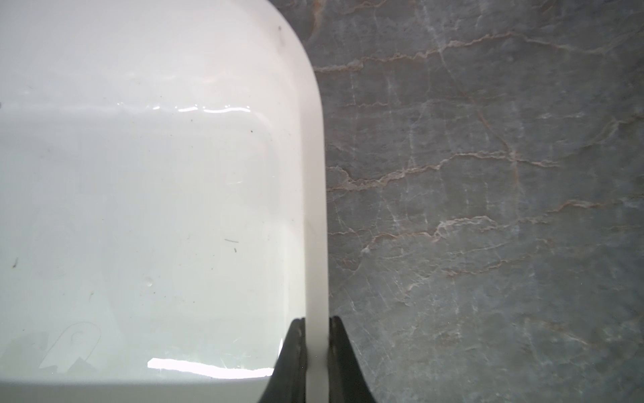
please estimate depth for the surface at (x=88, y=64)
12.6 cm
please estimate depth for the surface at (x=176, y=146)
13.3 cm
please estimate depth for the surface at (x=556, y=377)
15.3 cm
please estimate depth for the surface at (x=407, y=17)
14.4 cm
please estimate depth for the surface at (x=88, y=74)
12.7 cm
